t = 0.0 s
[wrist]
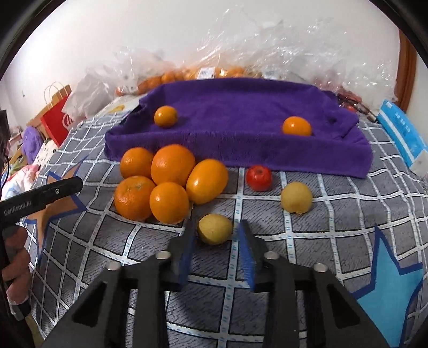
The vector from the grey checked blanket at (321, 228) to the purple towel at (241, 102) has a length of 0.236 m.
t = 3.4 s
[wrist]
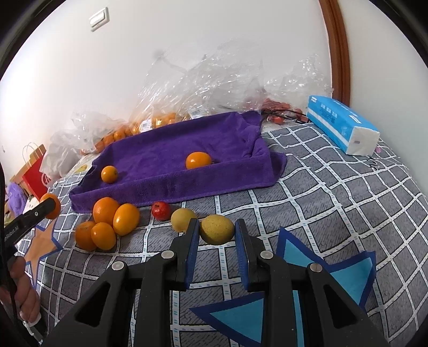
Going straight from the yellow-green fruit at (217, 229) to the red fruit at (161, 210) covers 0.096 m.
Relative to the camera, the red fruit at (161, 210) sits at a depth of 0.180 m.
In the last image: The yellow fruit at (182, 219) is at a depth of 0.158 m.
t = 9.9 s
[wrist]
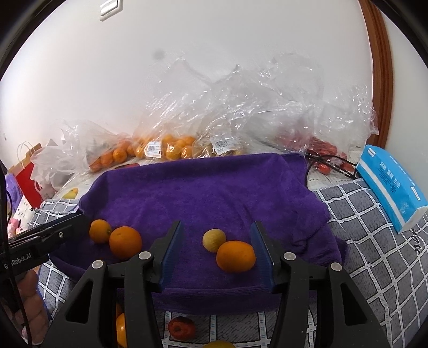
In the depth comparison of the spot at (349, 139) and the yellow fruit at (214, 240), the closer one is the yellow fruit at (214, 240).
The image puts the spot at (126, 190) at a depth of 0.263 m.
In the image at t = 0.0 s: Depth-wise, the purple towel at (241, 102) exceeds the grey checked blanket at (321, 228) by 0.149 m.
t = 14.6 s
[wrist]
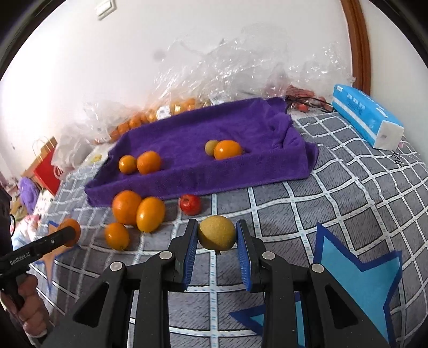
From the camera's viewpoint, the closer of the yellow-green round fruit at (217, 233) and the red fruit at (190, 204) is the yellow-green round fruit.
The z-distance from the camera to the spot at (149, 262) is 0.070 m.
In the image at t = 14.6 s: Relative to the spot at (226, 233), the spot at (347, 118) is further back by 0.122 m.
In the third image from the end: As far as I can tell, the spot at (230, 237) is 0.111 m from the camera.
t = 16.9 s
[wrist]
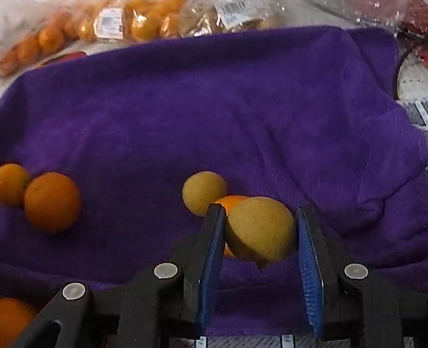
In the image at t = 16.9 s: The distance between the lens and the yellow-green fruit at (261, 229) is 0.107 m.
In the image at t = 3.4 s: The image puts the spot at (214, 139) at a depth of 0.316 m.
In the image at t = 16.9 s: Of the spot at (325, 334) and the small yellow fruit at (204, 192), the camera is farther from the small yellow fruit at (204, 192).
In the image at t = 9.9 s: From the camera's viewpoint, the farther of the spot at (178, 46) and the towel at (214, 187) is the spot at (178, 46).
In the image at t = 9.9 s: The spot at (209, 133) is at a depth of 0.298 m.
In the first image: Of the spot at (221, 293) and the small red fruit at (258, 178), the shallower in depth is the spot at (221, 293).
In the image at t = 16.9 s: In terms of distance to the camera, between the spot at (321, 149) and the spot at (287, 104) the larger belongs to the spot at (287, 104).
